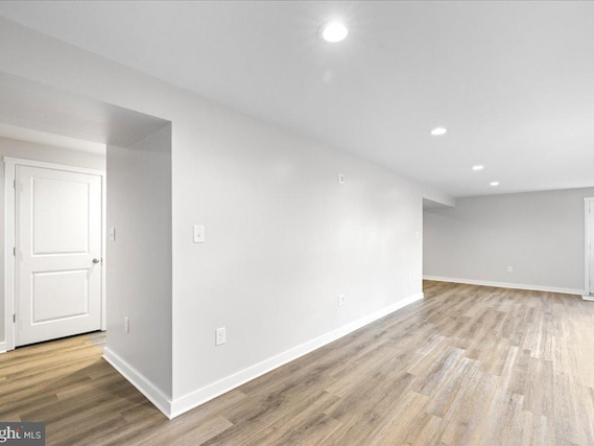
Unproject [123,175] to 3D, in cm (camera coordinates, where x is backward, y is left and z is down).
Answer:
(-264, 156, -43)

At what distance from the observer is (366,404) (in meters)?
2.10

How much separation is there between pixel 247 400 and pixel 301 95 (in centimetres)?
234

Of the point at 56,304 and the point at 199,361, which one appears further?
the point at 56,304

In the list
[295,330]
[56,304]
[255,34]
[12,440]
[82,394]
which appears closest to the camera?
[255,34]

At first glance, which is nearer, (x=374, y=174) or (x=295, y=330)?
(x=295, y=330)

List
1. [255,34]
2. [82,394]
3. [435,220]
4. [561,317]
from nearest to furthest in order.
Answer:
1. [255,34]
2. [82,394]
3. [561,317]
4. [435,220]

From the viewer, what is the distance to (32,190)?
11.3 ft

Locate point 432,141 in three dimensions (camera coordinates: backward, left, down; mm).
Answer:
(-3168, -1540, -920)

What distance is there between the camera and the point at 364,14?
4.35 ft

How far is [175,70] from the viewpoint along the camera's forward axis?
6.11ft

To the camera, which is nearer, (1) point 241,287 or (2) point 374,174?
(1) point 241,287

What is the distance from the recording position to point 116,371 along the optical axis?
2657mm

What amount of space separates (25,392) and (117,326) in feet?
2.34

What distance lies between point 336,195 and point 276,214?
40.6 inches

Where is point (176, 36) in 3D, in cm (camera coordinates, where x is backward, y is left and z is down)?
(-153, 63, -99)

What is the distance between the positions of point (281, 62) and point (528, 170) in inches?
183

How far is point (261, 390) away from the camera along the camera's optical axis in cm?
230

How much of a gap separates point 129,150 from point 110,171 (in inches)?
20.5

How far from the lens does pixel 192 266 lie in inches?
83.3

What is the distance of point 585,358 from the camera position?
2.80 m

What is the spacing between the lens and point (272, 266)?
8.82 feet

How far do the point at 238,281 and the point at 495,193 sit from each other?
23.7ft
